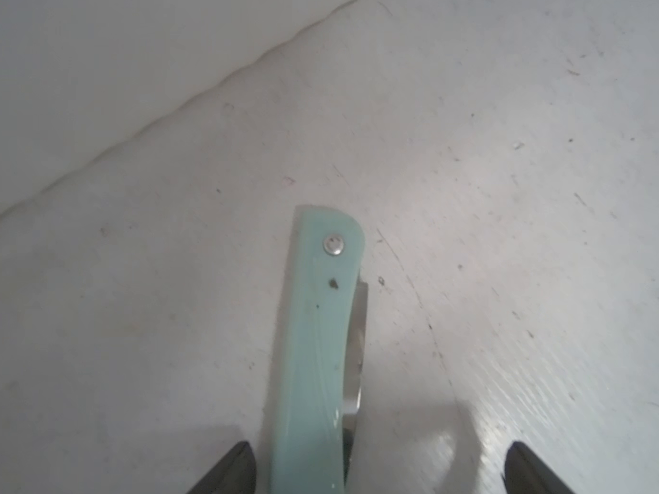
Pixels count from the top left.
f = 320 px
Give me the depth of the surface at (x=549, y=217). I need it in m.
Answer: Looking through the camera, the surface at (x=549, y=217) is about 0.114 m away.
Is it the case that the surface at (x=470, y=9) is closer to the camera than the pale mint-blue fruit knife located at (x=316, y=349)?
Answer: No
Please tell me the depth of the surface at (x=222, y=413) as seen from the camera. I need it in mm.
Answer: In this image, the depth of the surface at (x=222, y=413) is roughly 97 mm.
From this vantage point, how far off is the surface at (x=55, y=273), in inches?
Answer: Looking through the camera, the surface at (x=55, y=273) is about 4.2 in away.
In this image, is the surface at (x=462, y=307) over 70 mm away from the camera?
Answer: Yes
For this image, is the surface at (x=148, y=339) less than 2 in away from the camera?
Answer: No
